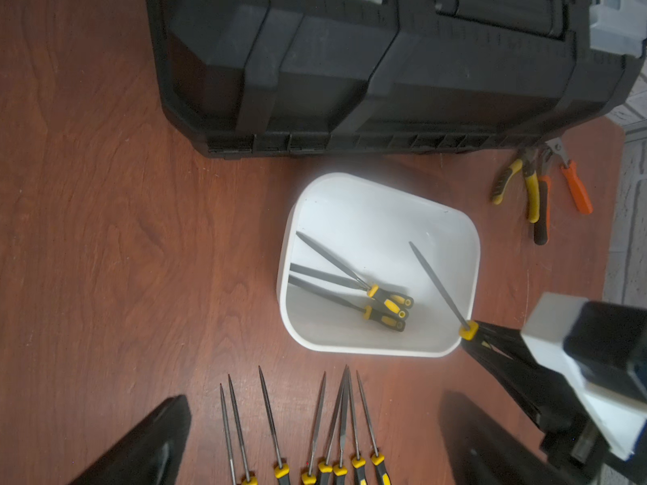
<question>In the actual world, the spot at (25, 186) is how far from the spot at (172, 378) (cm)?</question>
<answer>20.5 centimetres</answer>
<question>Work out how far the spot at (584, 46) is from the camera's viewpoint. Measure in cm.</question>
<answer>21.0 centimetres</answer>
<question>need distance the spot at (279, 185) to the spot at (584, 46)
Measure in cm.</question>
<answer>27.4 centimetres</answer>
<question>camera to the spot at (172, 378) distance pls
Measure in cm.</question>
<answer>27.0 centimetres</answer>
<question>Give the depth of the spot at (279, 185) relative to the camera. Measure in cm.</question>
<answer>30.9 centimetres</answer>
